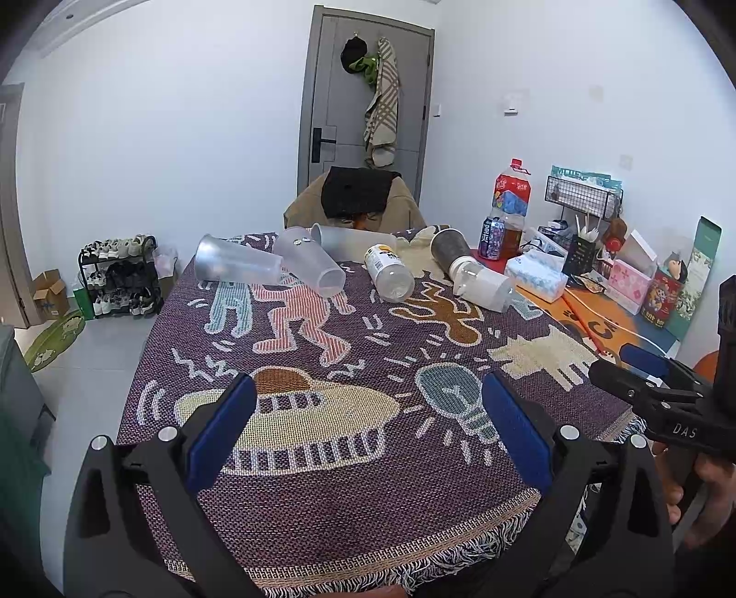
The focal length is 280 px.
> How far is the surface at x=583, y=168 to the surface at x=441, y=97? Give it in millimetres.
1195
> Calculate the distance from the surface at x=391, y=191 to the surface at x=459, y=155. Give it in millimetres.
748
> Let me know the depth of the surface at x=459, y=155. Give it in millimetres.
1499
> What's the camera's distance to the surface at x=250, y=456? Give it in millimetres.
205
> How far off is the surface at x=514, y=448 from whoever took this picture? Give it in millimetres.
79
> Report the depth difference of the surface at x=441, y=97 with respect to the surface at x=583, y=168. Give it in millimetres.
773
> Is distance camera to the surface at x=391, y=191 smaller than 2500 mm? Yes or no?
yes
